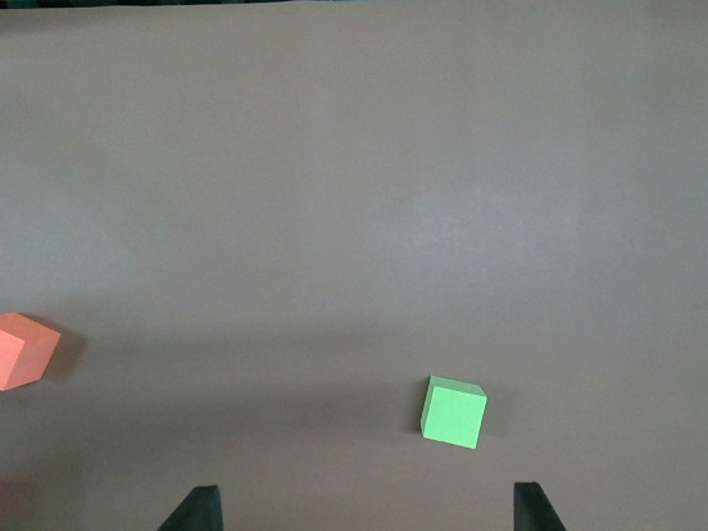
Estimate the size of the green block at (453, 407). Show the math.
Physical span ≈ 7.0 cm
Endpoints: (446, 441), (460, 381)
Apparent span = √((460 − 446)² + (441 − 381)²) = 62 px
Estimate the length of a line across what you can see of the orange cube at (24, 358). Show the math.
Physical span ≈ 7.8 cm
Endpoints: (24, 317), (24, 384)
Apparent span = 384 − 317 = 67 px
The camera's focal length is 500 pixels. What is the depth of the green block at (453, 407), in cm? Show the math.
Distance = focal length × physical span / apparent span = 500 × 7.0 / 62 = 56.5 cm
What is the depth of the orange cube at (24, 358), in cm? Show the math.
Distance = focal length × physical span / apparent span = 500 × 7.8 / 67 = 58.2 cm
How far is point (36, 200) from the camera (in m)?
0.58
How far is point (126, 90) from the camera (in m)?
0.58
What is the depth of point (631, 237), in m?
0.60
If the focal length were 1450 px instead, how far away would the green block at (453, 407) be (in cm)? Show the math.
Distance = focal length × physical span / apparent span = 1450 × 7.0 / 62 = 163.7 cm
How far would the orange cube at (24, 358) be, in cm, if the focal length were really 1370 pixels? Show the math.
Distance = focal length × physical span / apparent span = 1370 × 7.8 / 67 = 159.5 cm
